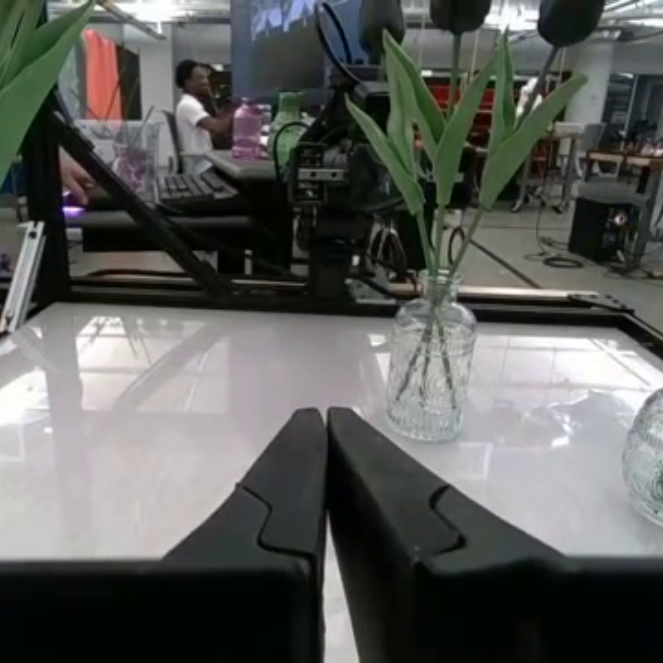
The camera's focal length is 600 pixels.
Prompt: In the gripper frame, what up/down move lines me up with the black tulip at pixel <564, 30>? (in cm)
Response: Up 10.4 cm

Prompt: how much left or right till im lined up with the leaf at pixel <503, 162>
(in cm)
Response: Right 14.7 cm

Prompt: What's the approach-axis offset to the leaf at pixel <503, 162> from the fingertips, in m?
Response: 0.320 m

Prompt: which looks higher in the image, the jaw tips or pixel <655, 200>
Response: Pixel <655, 200>

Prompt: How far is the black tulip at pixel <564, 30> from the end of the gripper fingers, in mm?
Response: 381 mm

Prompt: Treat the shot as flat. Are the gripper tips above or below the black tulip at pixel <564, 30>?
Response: Below

